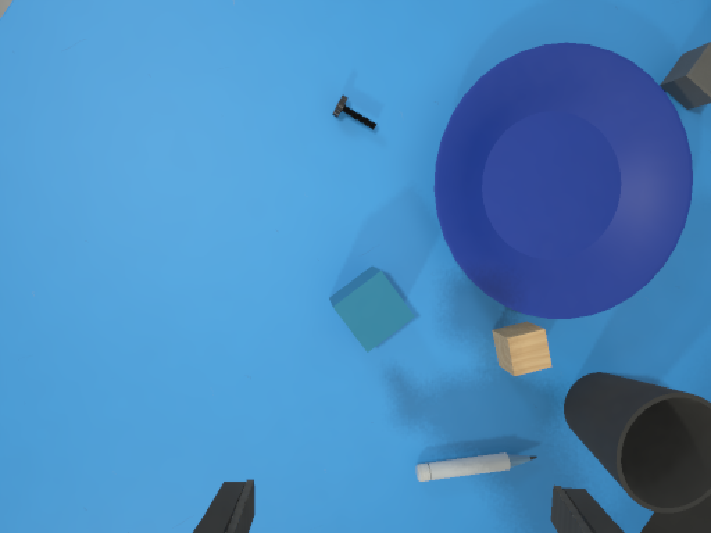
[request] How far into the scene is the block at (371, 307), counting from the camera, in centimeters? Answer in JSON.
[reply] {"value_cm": 31.9}
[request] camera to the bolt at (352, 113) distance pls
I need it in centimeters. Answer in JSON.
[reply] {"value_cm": 33.5}
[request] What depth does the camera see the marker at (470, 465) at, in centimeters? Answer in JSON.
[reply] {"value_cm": 36.4}
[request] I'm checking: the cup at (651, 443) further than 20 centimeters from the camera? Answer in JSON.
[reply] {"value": true}
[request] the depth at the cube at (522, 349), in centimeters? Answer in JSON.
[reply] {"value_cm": 34.5}
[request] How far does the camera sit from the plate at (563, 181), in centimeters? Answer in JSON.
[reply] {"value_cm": 36.2}
